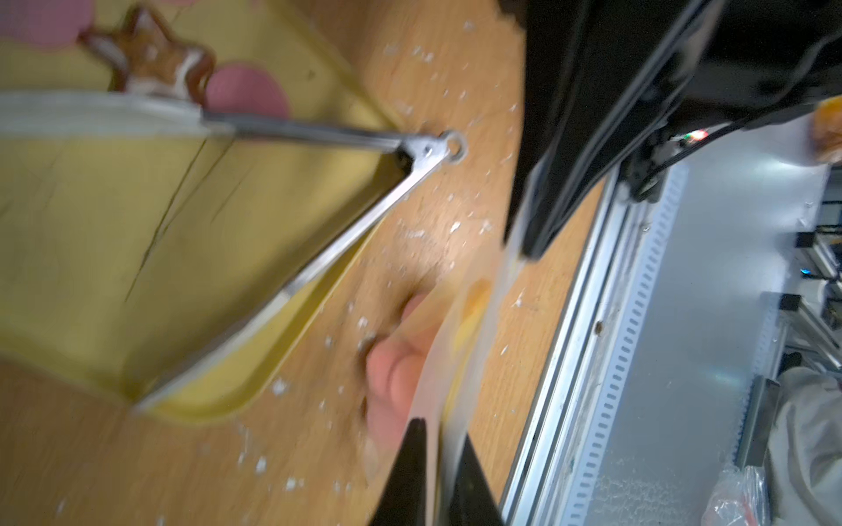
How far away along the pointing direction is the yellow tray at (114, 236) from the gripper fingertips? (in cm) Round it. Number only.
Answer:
8
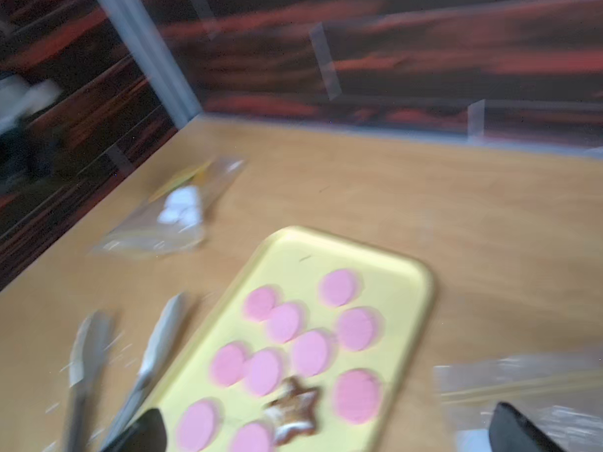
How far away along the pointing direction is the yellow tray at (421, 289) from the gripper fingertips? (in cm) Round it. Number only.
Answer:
22
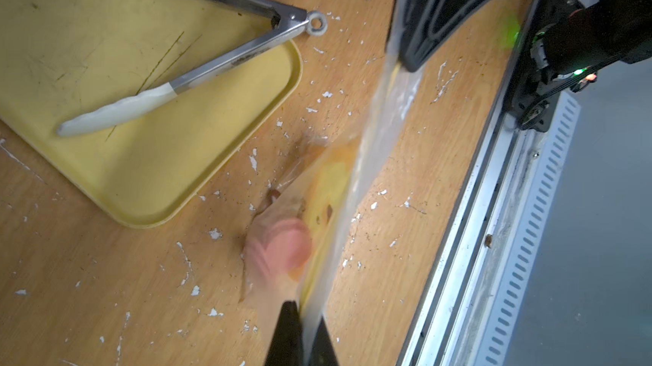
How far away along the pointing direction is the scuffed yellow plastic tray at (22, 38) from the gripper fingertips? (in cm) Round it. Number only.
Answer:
17
